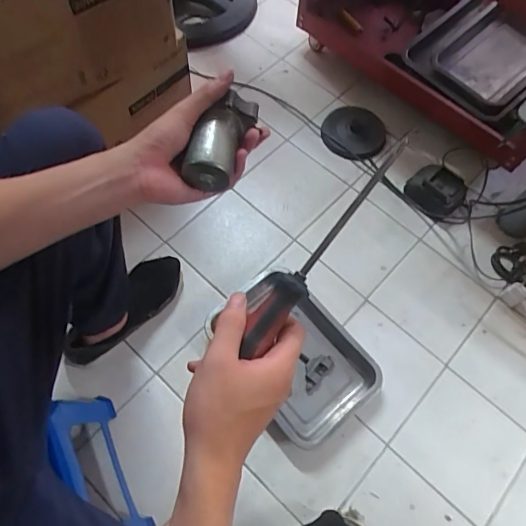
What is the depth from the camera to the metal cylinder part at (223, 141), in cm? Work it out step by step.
Edges: (237, 93), (195, 189)
Actual size parallel to the image plane ≈ 10.1 cm
Apparent size = √((237 - 195)² + (189 - 93)²) = 105 px
Focal length ≈ 440 px
Distance from the camera = focal length × actual size / apparent size = 440 × 10.1 / 105 = 42.3 cm
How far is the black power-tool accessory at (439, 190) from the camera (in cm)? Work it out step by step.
Edges: (415, 172), (459, 206)
Actual size parallel to the image plane ≈ 13.0 cm
Apparent size = √((459 - 415)² + (206 - 172)²) = 56 px
Distance from the camera = focal length × actual size / apparent size = 440 × 13.0 / 56 = 102.1 cm
